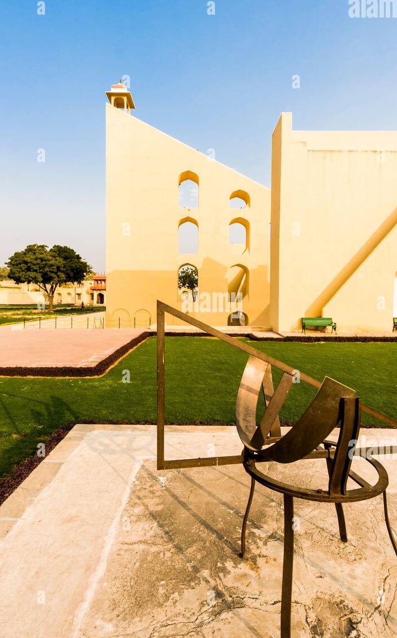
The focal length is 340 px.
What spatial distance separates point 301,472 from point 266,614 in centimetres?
165

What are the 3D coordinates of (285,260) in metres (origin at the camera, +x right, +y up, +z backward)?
(4.31, 2.84, -16.42)

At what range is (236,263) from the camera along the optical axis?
2374 centimetres

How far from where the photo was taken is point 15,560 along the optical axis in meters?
2.15

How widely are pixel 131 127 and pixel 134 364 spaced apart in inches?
765

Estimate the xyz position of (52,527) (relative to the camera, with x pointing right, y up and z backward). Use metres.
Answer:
(-1.07, -1.54, -2.48)

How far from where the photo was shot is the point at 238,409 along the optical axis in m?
2.37

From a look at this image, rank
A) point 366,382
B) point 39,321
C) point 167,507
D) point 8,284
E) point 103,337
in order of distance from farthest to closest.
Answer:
1. point 8,284
2. point 39,321
3. point 103,337
4. point 366,382
5. point 167,507

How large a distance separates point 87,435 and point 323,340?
12024 millimetres

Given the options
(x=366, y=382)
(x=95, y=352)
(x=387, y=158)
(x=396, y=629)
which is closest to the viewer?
(x=396, y=629)

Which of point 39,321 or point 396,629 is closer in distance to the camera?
point 396,629

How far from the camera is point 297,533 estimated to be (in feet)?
7.80

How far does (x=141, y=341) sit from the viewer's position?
14.3 meters

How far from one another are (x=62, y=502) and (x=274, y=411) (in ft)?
6.62

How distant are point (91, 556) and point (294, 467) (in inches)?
81.6

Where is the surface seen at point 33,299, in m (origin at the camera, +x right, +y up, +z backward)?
(-29.34, 3.42, -61.37)

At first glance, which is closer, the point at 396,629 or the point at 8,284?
the point at 396,629

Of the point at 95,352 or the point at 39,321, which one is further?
the point at 39,321

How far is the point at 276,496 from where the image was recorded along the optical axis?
288 cm

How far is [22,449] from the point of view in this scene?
383 centimetres

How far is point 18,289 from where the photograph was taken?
63.6 m

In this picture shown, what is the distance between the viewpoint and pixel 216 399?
5730mm

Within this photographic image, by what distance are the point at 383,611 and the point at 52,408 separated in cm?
489
